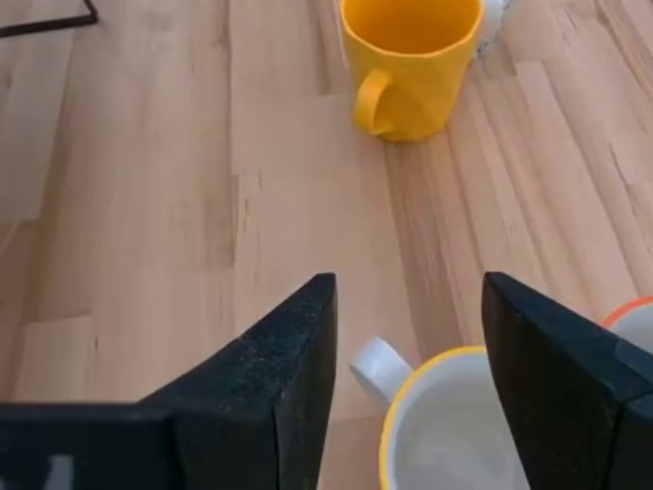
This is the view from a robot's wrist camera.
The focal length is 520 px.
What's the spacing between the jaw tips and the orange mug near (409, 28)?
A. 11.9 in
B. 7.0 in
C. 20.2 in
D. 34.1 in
A
